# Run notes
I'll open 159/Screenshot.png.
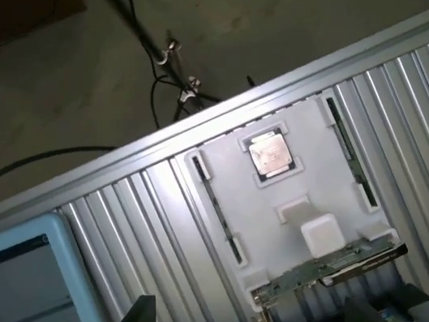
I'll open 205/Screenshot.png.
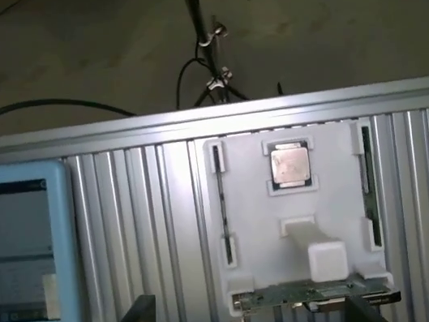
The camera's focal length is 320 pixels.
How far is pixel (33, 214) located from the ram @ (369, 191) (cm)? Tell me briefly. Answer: Straight line: 38.4 centimeters.
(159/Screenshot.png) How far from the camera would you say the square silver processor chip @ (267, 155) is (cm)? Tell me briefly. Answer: The square silver processor chip @ (267, 155) sits about 37.4 centimeters away.
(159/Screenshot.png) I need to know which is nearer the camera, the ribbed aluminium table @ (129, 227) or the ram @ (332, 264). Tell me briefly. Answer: Looks like the ram.
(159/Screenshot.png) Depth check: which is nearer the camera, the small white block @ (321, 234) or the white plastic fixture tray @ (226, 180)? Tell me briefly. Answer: the small white block
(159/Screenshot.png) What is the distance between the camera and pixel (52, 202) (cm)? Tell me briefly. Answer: 41.1 centimeters.
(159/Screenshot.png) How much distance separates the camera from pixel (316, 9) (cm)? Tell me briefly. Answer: The camera is 124.5 centimeters from pixel (316, 9).
